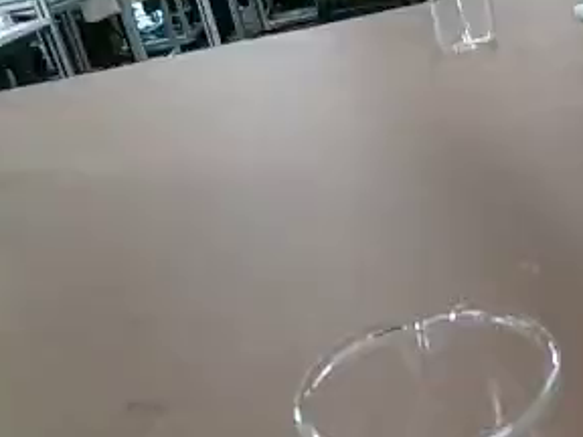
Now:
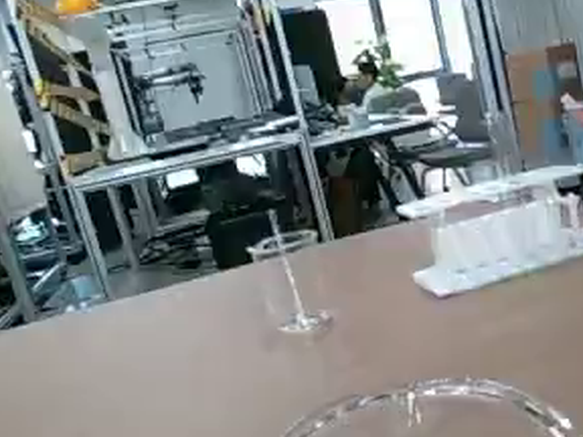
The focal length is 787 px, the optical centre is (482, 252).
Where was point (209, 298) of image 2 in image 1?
[361, 33]
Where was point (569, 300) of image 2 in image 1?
out of view
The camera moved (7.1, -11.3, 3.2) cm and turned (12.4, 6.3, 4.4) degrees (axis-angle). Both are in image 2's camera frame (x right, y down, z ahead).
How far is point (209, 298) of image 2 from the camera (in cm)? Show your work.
Match in image 1: (361, 33)
Lens distortion: small
Corrected for the turn = (361, 33) rotated by (-12.4, -6.3, -4.4) degrees = (266, 219)
Parallax in y = 219 − 298 = -79 px
Pixels from centre = 219 − 252 = -33 px
Depth = (focal length × move down − pixels from centre × move ahead) / parallax = (787 × (-11.3) − (-33) × 3.2) / (-79) = (-8893.1 − (-105.6)) / (-79) = -8787.5 / (-79) = 111.2 cm
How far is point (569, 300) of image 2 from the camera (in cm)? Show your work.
Match in image 1: out of view, so can't triangulate
Depth ≈ 78.1 cm
